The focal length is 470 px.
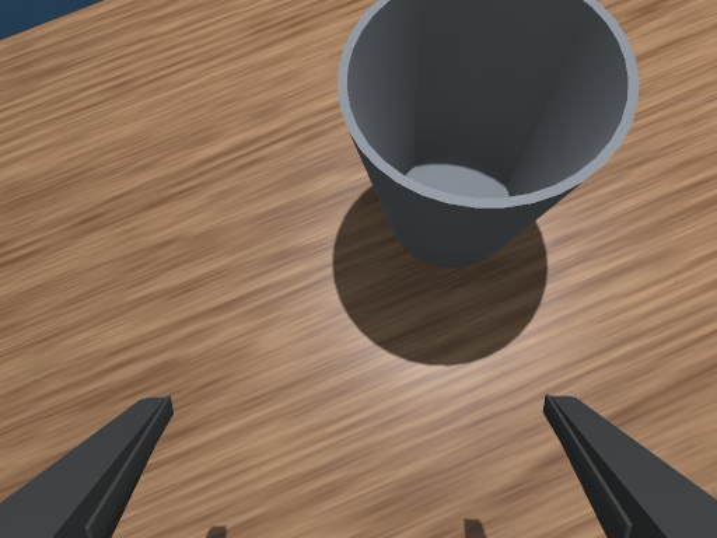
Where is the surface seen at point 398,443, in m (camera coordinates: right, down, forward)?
(0.017, 0.076, 0.205)

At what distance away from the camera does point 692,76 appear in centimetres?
24.7

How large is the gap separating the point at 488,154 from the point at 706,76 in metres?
0.128

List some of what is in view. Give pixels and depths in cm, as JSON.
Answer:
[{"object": "cup", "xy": [482, 114], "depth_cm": 21.2}]

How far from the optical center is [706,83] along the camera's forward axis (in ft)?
0.805

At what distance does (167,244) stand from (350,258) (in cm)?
9.6

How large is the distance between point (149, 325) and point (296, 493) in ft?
0.350

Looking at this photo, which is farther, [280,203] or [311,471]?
[280,203]

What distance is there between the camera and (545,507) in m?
0.193

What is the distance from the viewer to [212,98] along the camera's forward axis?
0.270m

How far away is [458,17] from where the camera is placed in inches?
6.77

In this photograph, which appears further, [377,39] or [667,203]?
[667,203]

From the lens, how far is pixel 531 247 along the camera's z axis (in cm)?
22.7

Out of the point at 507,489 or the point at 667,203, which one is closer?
the point at 507,489

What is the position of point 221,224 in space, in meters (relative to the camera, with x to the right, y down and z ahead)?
(-0.071, -0.023, 0.245)

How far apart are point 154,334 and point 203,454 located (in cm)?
6.3

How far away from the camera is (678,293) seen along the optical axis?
0.704ft

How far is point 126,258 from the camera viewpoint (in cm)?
24.4
